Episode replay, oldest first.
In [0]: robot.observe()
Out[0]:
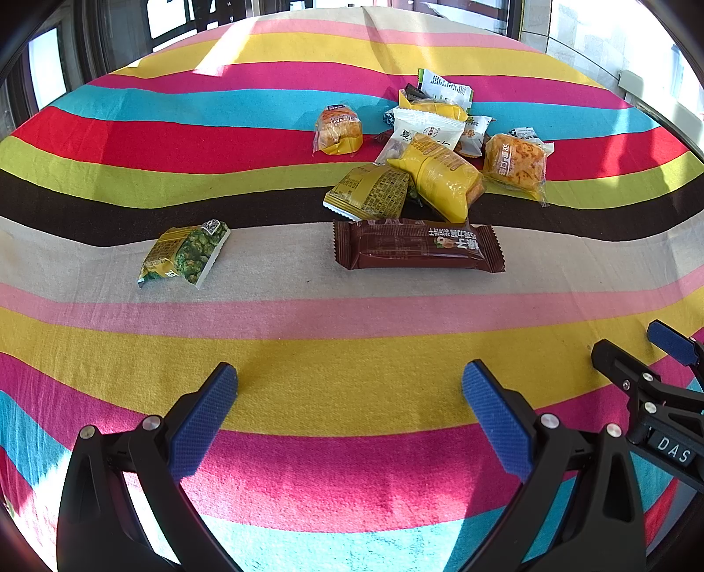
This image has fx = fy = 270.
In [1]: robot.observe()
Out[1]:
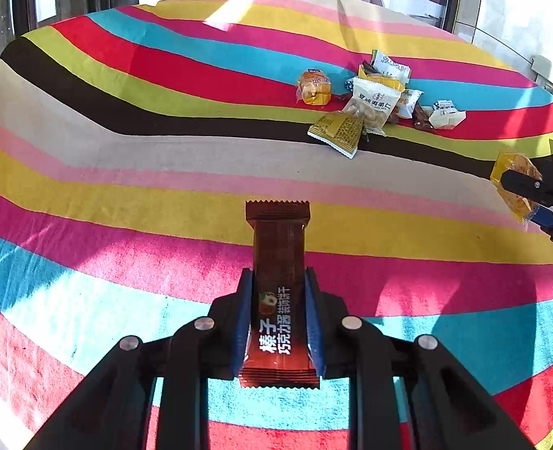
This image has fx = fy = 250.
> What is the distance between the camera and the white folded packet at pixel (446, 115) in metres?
0.270
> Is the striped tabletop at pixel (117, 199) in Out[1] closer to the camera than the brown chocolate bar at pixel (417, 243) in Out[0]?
nope
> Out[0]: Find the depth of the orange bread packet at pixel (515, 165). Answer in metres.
0.181
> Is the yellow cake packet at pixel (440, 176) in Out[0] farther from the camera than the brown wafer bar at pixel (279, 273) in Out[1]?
yep
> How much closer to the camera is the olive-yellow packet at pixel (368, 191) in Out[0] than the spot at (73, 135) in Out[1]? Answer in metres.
0.044
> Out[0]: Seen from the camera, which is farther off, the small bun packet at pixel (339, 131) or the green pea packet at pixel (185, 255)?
small bun packet
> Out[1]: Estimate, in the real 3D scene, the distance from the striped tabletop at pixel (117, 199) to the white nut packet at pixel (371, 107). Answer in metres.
0.284
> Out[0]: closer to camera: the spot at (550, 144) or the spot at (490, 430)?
spot at (490, 430)
